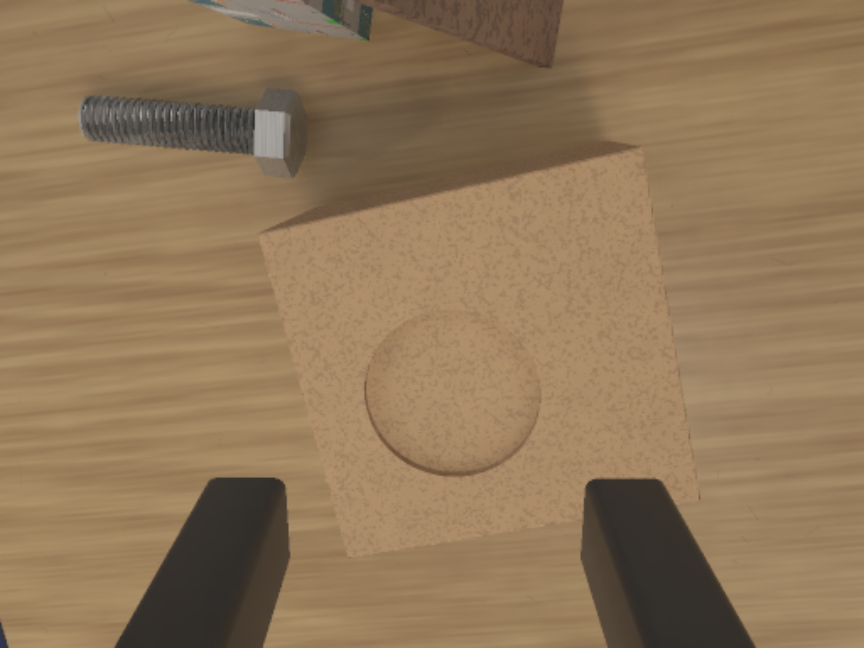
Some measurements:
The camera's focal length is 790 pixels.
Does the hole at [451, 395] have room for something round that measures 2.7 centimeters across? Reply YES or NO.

YES

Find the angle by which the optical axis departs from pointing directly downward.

15°

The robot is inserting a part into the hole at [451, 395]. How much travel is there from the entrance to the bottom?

0.3 centimeters

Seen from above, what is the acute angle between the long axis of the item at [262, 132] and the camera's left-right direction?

5°

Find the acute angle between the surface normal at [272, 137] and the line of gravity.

0°

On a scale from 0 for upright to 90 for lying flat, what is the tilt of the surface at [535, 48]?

21°

